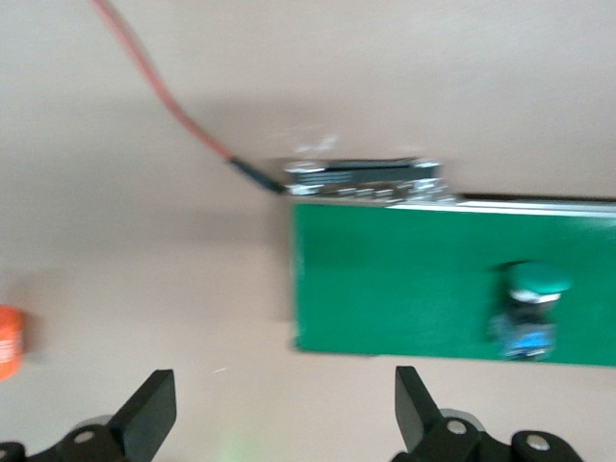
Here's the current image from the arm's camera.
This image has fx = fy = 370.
| pixel <279, 430> depth estimate | 0.508 meters |
| the orange cylinder at pixel <9, 341> depth (from camera) | 0.425 meters |
| pixel <441, 62>/pixel <207, 320> farther from lens | Pixel <207, 320> |
| depth at pixel <245, 102> | 0.326 meters |
